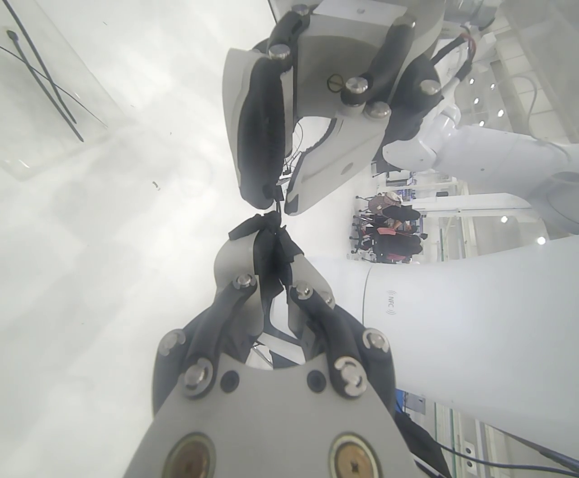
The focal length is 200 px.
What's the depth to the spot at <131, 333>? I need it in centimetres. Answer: Approximately 24.1 cm
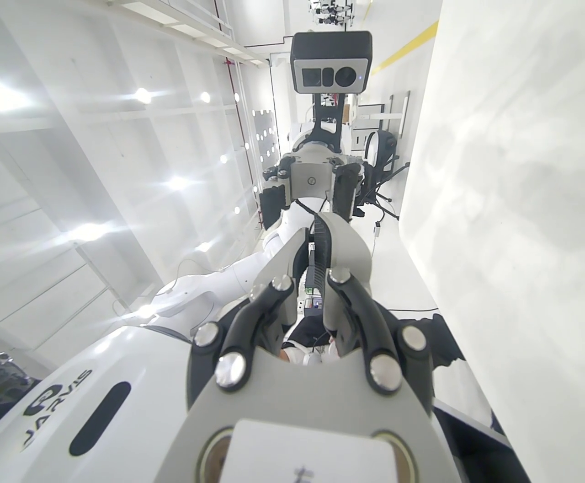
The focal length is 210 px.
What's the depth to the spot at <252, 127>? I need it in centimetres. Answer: Approximately 676.5 cm
